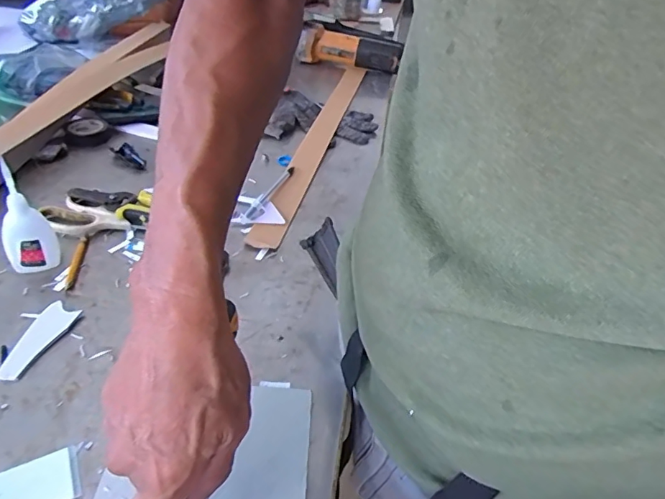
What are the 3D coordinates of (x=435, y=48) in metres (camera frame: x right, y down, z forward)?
(0.044, -0.086, 0.213)

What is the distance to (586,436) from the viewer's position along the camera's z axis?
216 millimetres

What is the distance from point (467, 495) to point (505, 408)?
10.1cm

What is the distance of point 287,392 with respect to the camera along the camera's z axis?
401 mm

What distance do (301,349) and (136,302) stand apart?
0.207m

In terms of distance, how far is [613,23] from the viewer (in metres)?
0.143

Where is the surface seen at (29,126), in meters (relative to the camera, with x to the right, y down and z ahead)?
(-0.388, -0.157, 0.632)

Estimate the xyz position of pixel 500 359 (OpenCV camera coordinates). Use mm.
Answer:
(76, 49, 224)

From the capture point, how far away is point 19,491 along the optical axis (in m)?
0.321

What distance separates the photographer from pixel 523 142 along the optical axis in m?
0.183

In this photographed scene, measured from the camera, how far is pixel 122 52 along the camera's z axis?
0.873 meters

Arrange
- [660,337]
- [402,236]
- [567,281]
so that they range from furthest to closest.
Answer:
[402,236], [567,281], [660,337]

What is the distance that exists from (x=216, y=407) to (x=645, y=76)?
0.228 meters

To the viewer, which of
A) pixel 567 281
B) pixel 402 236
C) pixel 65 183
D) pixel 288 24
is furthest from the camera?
pixel 65 183

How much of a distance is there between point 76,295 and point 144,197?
15.8 centimetres

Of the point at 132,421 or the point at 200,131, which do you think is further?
the point at 200,131

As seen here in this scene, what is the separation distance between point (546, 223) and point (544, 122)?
0.040m

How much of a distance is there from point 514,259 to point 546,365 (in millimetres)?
47

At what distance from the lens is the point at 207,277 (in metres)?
0.255

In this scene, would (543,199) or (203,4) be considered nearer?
(543,199)

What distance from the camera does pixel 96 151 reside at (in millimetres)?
683

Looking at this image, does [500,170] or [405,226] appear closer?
[500,170]

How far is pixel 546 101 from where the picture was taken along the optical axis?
171mm
